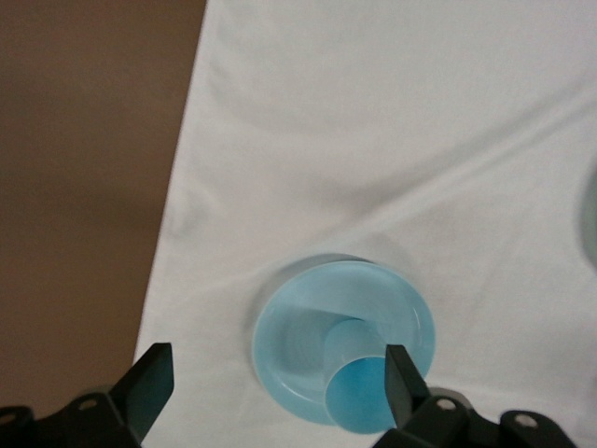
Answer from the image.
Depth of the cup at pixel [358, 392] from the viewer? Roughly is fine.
Around 0.34 m.
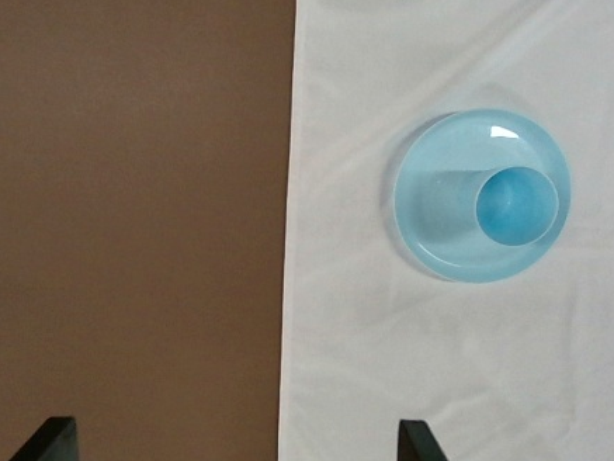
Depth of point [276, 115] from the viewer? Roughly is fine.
Around 0.58 m.
